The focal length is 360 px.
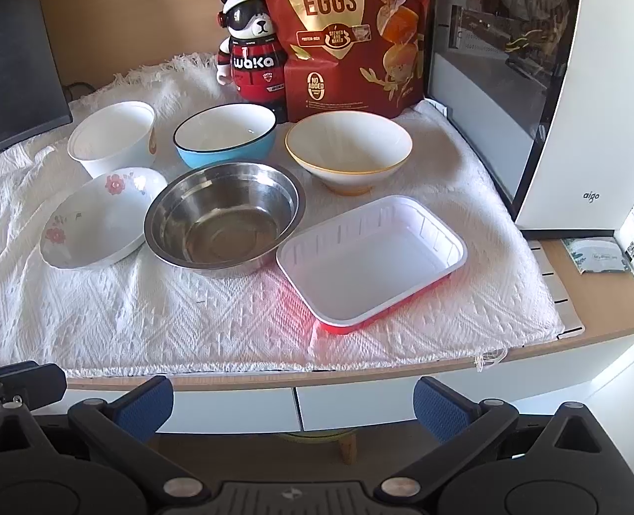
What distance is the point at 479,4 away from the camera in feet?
1.24

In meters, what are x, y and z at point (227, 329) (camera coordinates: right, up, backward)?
(-0.084, -0.067, -0.333)

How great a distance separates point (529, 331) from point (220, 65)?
1.965ft

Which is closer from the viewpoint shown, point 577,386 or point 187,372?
point 187,372

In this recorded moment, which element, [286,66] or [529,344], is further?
[286,66]

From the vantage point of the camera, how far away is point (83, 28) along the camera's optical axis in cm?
50.1

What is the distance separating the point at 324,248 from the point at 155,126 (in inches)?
16.45

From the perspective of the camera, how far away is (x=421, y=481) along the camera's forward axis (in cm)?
5.4

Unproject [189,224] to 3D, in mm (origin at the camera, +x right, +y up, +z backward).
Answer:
(-151, 42, -418)

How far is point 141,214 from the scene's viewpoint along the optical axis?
44.4 cm

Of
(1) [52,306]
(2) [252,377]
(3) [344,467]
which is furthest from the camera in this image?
(3) [344,467]

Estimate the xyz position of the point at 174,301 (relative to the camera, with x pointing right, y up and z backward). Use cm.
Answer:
(-14.8, -4.4, -35.7)

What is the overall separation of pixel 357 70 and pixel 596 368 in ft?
1.77

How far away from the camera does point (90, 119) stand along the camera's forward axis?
0.49 m

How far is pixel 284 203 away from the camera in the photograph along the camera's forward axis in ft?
1.32

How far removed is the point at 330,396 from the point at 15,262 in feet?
1.55

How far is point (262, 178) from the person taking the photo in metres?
0.42

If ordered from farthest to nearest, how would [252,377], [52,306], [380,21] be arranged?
1. [380,21]
2. [52,306]
3. [252,377]

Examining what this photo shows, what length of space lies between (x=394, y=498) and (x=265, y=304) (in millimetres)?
308

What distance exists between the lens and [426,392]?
11.6 cm

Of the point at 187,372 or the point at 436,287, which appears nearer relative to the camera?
the point at 187,372

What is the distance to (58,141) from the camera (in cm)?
51.9

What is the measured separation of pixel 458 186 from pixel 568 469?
0.45 meters
